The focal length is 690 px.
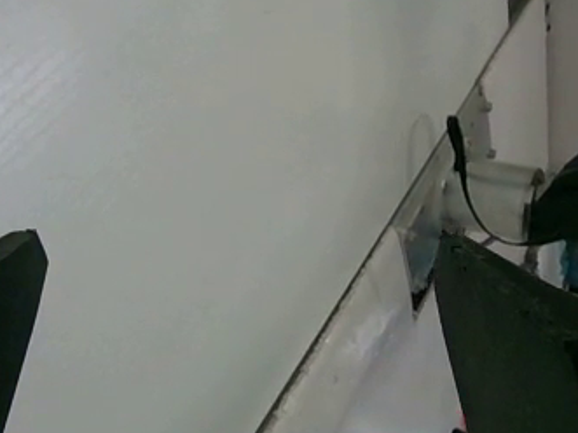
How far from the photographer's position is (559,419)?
0.091 m

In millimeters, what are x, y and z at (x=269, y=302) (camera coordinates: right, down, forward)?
(-12, 53, 432)

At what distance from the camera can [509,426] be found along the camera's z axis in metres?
0.110

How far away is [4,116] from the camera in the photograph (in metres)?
0.247

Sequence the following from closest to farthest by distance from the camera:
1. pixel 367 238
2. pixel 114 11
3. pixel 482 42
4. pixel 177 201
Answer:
pixel 114 11 → pixel 177 201 → pixel 367 238 → pixel 482 42

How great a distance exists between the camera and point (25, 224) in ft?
0.871

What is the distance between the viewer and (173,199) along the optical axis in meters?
0.336

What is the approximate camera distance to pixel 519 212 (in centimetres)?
57.9

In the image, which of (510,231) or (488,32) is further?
(488,32)

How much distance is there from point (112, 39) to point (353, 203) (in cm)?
25.8

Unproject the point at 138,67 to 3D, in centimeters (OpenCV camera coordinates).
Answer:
(-6.7, -6.6, 29.7)

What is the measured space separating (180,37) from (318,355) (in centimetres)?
26.5

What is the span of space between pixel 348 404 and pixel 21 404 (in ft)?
1.044

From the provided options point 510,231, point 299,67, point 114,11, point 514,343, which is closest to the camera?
point 514,343

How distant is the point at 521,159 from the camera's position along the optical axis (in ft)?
2.736

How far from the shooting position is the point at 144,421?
35.4 centimetres

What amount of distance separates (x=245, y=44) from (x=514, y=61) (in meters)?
0.472

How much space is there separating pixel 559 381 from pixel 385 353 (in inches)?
20.30

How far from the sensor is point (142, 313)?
0.334 m

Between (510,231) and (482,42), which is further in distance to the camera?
(482,42)

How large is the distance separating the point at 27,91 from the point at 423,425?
1.928ft

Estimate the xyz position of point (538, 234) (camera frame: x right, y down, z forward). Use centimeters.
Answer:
(20.6, 1.4, 57.5)

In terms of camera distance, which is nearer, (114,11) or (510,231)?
(114,11)
